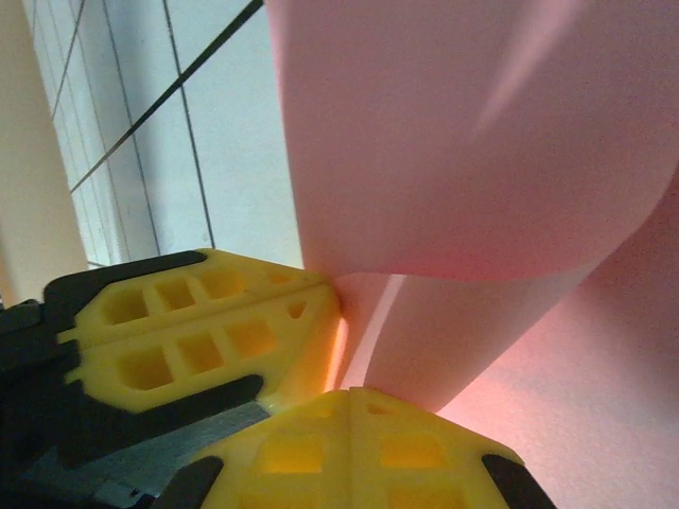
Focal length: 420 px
Q1. Under 1in from the camera, point <646, 348>? (yes/no)
A1. No

Q2. Quick check: how far is point <646, 348> from point <553, 220>? Round it.
A2. About 1in

Q3. From where this photo was taken, how far away is point <112, 54>? Round it.
A3. About 10in

Q4. How far off is point <553, 220> from whoever took this picture? Round it.
A4. About 3in

Q5. Tell me by how much point <33, 17> is farther from the camera than point <492, 204>. Round it.
A5. About 16in

Q6. Who's closer to the camera, point <613, 160> or point <297, 85>?
A6. Point <613, 160>

